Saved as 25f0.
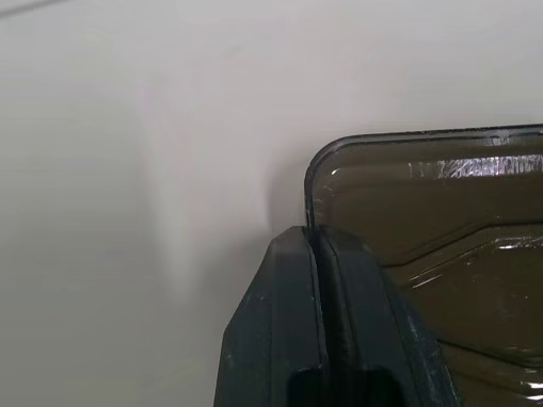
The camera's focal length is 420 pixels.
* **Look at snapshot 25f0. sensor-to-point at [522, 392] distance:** 92 mm
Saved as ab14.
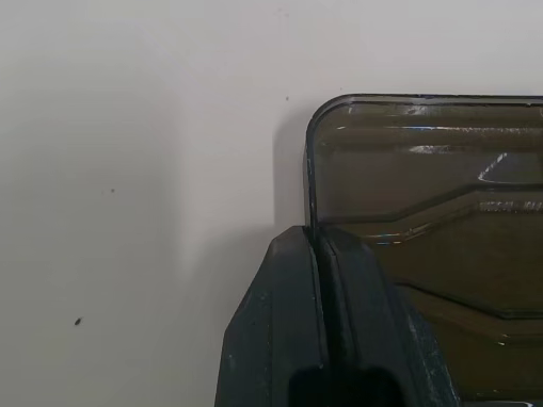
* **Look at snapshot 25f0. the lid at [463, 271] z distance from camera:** 104 mm
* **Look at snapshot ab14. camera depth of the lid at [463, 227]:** 107 mm
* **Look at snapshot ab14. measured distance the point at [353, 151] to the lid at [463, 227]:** 34 mm
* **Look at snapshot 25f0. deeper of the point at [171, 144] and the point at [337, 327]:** the point at [171, 144]
